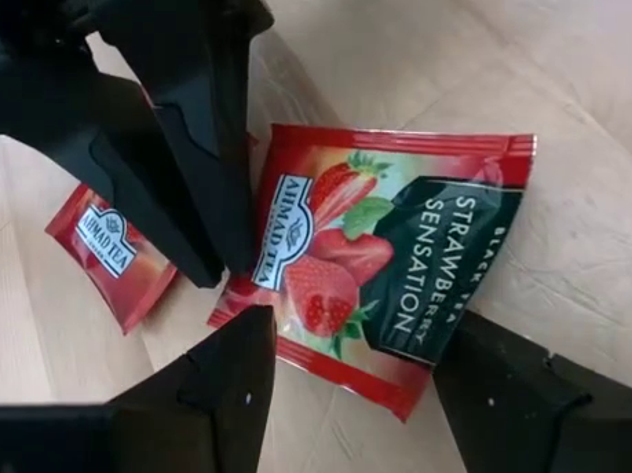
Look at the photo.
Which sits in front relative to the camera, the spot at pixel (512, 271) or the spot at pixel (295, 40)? the spot at pixel (512, 271)
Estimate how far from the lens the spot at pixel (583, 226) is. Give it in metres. 0.085 metres
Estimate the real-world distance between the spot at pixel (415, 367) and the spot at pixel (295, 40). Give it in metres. 0.091 metres
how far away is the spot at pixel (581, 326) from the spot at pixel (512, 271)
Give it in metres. 0.015 metres
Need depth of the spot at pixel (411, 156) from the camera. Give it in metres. 0.100 metres
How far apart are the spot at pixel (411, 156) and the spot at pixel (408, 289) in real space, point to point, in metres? 0.030 metres
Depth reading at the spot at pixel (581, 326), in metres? 0.082 metres
